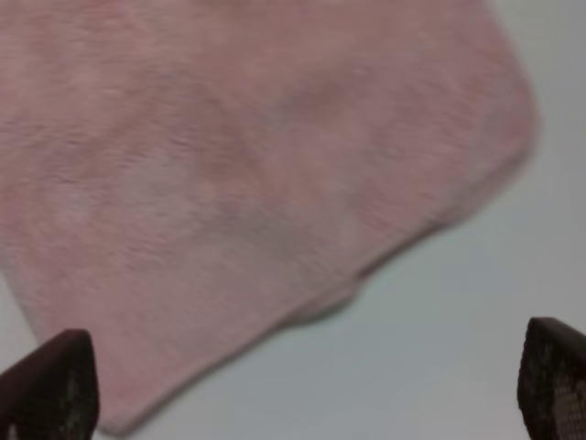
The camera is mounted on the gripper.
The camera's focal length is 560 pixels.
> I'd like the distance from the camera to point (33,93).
0.267 meters.
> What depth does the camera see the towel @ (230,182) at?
0.293 meters.
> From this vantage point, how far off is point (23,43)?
0.267 meters.
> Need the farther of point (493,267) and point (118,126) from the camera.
Point (493,267).
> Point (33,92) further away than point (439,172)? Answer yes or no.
No.
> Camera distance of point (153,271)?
0.279 meters.
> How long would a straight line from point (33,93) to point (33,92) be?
0.001 meters.
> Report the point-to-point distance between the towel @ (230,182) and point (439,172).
0.132 meters.
